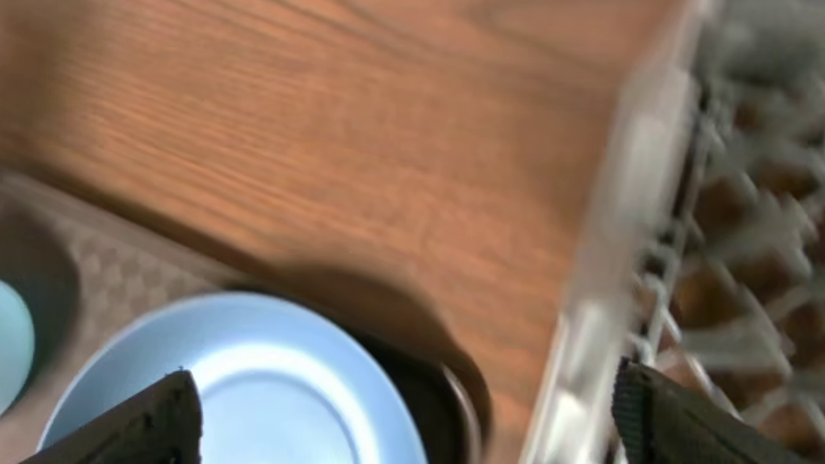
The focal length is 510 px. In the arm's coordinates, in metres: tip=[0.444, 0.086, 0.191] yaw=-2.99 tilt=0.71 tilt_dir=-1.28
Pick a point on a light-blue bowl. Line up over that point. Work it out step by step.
Light-blue bowl: at (308, 447)
Going straight down, the gripper lands at: (441, 387)
Gap right in the image ≈ -0.074 m
Gap up in the image ≈ -0.034 m
Image right, in the arm's axes = (cos(yaw), sin(yaw)) = (cos(-2.99), sin(-2.99)) = (-0.989, -0.151)
Image up, in the arm's axes = (-sin(yaw), cos(yaw)) = (0.151, -0.989)
Move = gap right · image right + gap up · image up = -0.074 · (-0.989, -0.151) + (-0.034) · (0.151, -0.989) = (0.068, 0.045) m
New position = tip + move = (0.444, 0.086) + (0.068, 0.045) = (0.512, 0.131) m
Distance to move = √(0.068² + 0.045²) = 0.082 m
Already lined up (within 0.02 m)? 0.082 ≥ 0.02, so no
